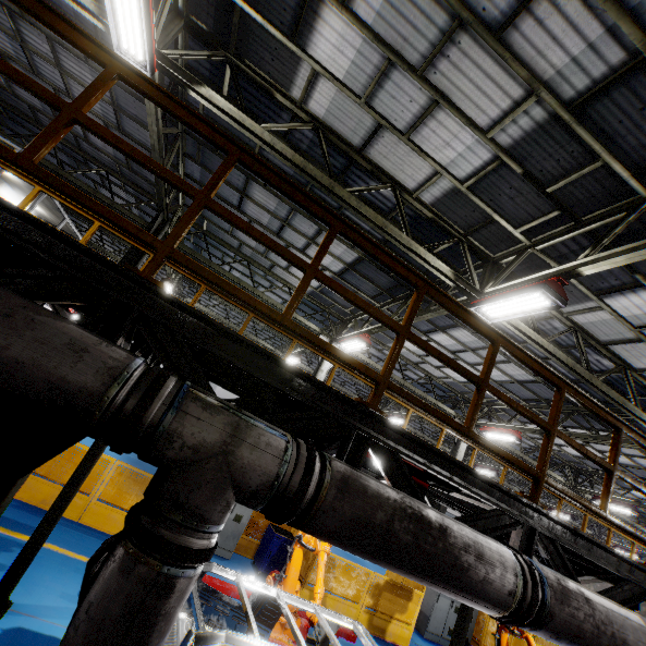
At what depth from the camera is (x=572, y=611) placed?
103 inches

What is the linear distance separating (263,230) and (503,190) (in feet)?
23.9

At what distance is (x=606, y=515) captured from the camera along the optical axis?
369 cm

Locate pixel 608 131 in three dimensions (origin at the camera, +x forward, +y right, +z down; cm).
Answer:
(491, 390, -262)

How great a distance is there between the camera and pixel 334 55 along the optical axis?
18.4 feet

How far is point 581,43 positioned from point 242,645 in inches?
298

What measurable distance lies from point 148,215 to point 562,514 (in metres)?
31.9

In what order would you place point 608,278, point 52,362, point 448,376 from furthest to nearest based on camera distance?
point 448,376
point 608,278
point 52,362

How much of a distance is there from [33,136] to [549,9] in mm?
14634

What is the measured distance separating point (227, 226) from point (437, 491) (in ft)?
34.5

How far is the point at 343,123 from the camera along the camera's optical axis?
261 inches

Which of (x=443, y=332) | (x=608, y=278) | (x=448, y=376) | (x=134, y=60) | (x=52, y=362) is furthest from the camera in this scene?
(x=448, y=376)

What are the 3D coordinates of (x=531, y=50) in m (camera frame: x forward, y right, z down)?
(4.52, 2.62, -3.43)

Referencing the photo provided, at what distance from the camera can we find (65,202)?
5.78 metres

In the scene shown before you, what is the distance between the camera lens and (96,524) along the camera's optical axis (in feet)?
26.3

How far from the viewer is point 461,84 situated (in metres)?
5.20

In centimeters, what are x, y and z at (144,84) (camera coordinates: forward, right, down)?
(262, -134, -178)

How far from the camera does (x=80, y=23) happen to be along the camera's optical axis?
23.8 ft

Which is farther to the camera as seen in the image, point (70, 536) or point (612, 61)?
point (70, 536)

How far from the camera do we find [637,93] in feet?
14.5

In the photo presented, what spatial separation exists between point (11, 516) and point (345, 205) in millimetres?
9099

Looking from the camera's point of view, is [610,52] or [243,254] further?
[243,254]

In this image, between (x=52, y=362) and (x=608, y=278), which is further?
(x=608, y=278)
